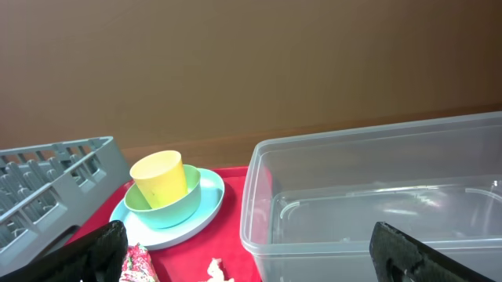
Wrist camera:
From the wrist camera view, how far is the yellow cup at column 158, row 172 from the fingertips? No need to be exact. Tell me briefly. Around 29 cm, I'd say.
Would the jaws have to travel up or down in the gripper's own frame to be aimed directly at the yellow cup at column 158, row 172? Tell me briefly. The gripper should go down.
